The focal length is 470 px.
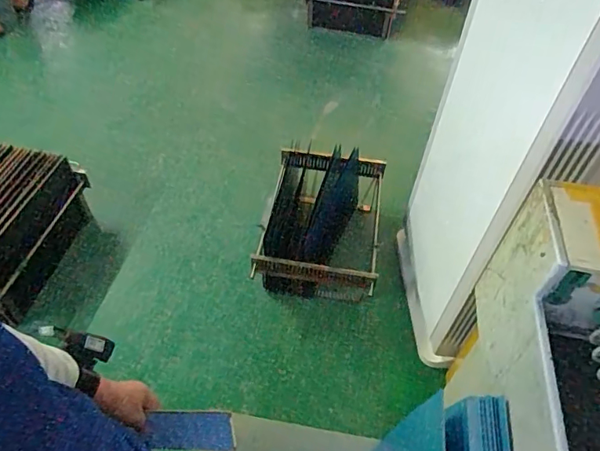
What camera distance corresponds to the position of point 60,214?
1.881 m

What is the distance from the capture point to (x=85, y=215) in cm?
200.8

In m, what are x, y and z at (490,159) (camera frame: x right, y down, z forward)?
(0.716, -0.246, 1.732)

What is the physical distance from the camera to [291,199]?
2.088m

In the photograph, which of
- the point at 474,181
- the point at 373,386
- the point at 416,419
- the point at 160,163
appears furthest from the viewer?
the point at 160,163

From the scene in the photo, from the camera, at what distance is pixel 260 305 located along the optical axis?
1.794m

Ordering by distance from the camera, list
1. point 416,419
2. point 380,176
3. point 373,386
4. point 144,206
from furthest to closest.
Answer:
point 144,206, point 380,176, point 373,386, point 416,419

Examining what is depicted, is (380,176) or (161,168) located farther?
(161,168)

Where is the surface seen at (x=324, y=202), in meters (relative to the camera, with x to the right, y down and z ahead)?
(0.107, -0.102, 2.055)

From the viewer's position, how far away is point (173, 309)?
1778 mm

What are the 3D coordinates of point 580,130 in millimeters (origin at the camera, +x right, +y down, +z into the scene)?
(548, -187, 895)

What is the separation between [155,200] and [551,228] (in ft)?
6.518

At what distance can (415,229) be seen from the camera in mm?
1930

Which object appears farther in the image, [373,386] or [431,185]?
[431,185]

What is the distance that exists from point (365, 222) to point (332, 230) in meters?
0.162

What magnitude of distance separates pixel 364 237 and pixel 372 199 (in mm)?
182

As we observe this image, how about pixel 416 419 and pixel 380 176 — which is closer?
pixel 416 419

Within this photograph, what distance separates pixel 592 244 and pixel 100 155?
248.5 cm

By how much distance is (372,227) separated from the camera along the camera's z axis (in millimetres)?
2067

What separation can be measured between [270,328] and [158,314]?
41.7cm

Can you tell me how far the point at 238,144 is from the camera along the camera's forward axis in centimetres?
261.5

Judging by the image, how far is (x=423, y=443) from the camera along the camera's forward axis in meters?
0.907

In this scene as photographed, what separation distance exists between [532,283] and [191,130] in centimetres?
241.8
